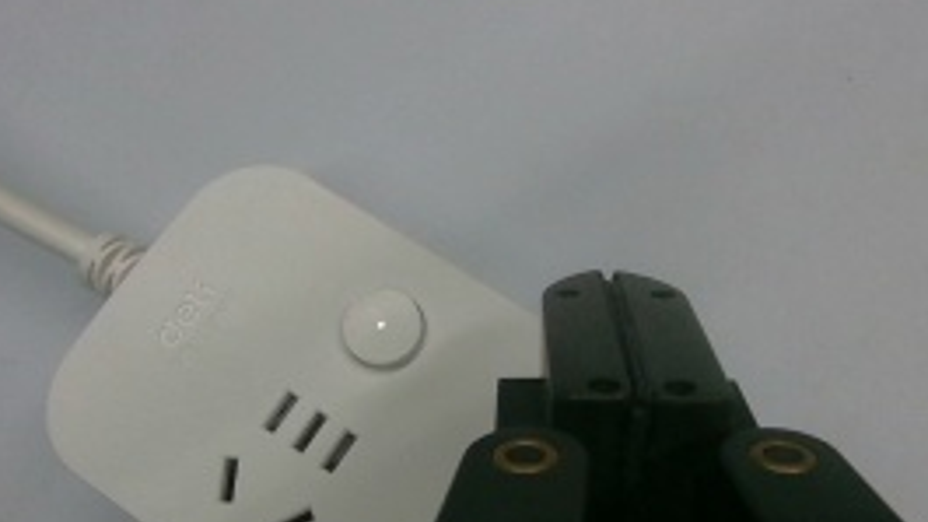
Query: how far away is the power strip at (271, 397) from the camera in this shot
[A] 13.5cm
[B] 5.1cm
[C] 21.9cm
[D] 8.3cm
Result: A
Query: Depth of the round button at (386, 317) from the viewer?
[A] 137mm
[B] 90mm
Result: A
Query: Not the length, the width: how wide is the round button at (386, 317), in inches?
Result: 0.5in
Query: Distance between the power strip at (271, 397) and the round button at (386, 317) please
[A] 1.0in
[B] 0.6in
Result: A
